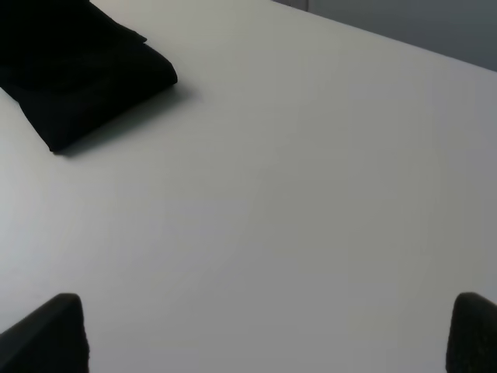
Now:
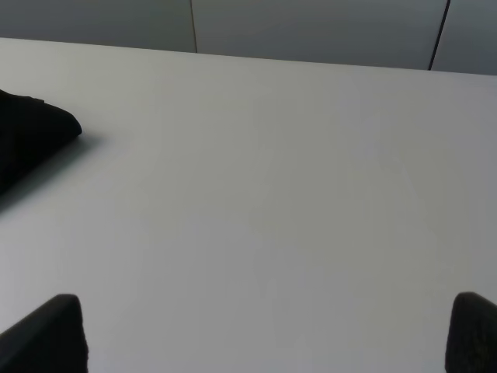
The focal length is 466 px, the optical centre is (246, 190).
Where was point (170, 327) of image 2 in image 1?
[218, 319]
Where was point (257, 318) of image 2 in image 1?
[301, 334]
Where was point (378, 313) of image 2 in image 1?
[423, 363]
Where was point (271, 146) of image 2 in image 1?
[357, 144]
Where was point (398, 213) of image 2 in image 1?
[473, 256]
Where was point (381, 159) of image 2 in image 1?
[472, 188]
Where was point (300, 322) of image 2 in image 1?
[343, 351]
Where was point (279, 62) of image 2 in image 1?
[389, 43]
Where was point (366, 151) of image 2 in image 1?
[458, 174]
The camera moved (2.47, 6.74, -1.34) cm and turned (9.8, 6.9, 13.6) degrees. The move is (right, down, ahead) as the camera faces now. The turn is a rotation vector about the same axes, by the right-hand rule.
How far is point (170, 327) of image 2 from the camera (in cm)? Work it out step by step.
Match in image 1: (218, 319)
Lens distortion: small
Corrected for the turn = (218, 319) rotated by (-9.8, -6.9, -13.6) degrees = (201, 422)
Shift in y = 422 − 327 = 95 px
Pixels from centre = 422 − 190 = 232 px
Depth = (focal length × move down − pixels from centre × move ahead) / shift = (466 × 6.74 − 232 × (-1.34)) / 95 = (3140.84 − (-310.88)) / 95 = 3451.72 / 95 = 36.3 cm
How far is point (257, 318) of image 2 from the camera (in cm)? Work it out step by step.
Match in image 1: (301, 334)
Lens distortion: small
Corrected for the turn = (301, 334) rotated by (-9.8, -6.9, -13.6) degrees = (291, 412)
Shift in y = 412 − 318 = 94 px
Pixels from centre = 412 − 190 = 222 px
Depth = (focal length × move down − pixels from centre × move ahead) / shift = (466 × 6.74 − 222 × (-1.34)) / 94 = (3140.84 − (-297.48)) / 94 = 3438.32 / 94 = 36.6 cm
